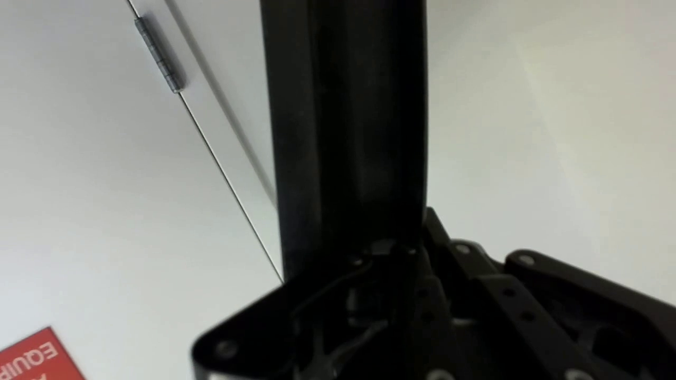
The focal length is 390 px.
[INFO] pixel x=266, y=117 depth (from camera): 647 mm
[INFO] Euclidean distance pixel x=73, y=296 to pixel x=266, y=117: 429 mm
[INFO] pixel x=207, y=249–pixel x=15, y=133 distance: 342 mm
